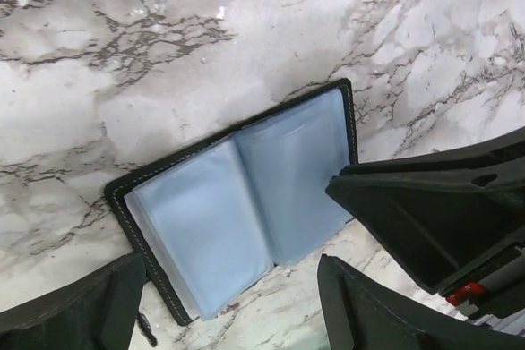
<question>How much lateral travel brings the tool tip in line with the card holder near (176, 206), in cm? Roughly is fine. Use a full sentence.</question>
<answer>Taken left-right from the claw, the card holder near (176, 206) is located 3 cm to the left.</answer>
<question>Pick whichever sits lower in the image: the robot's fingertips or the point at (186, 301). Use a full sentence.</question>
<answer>In the image, the point at (186, 301) appears lower than the robot's fingertips.</answer>
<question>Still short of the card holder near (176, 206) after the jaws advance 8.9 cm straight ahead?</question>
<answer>No</answer>
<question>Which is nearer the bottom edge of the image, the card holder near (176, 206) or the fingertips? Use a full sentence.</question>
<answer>The fingertips are nearer the bottom of the image than the card holder near (176, 206).</answer>
